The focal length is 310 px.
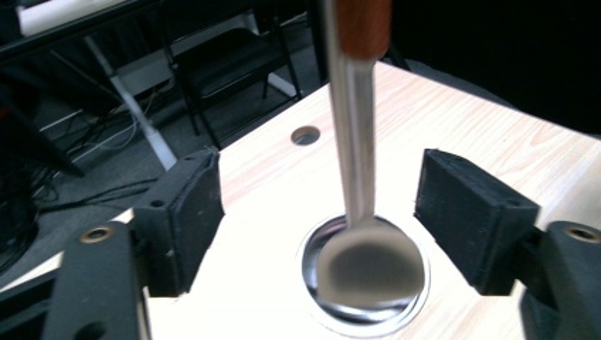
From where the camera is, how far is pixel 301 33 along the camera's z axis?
2231mm

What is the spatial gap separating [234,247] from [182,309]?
0.091 metres

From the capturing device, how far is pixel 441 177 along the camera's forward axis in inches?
3.62

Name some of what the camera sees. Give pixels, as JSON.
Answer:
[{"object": "ladle", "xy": [359, 176]}]

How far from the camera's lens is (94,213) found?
53.91 inches

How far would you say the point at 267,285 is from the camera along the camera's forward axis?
0.353 meters

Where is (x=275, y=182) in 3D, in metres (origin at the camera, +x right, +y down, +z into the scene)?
(-0.037, 0.018, 0.460)

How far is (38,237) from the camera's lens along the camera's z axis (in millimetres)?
1327

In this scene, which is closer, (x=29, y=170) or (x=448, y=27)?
(x=448, y=27)

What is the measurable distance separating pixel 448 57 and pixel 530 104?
1.250 ft

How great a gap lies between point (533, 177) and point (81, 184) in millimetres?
1788

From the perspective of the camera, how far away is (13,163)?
1467 millimetres

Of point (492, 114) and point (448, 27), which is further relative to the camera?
point (448, 27)

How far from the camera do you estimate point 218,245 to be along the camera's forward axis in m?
0.400

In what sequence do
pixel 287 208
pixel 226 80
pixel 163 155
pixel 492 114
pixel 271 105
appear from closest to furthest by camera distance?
pixel 287 208, pixel 492 114, pixel 226 80, pixel 163 155, pixel 271 105

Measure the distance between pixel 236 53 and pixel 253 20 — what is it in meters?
0.478

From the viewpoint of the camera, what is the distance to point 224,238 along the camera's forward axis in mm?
407

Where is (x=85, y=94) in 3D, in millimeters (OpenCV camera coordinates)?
(-1161, -411, 1649)
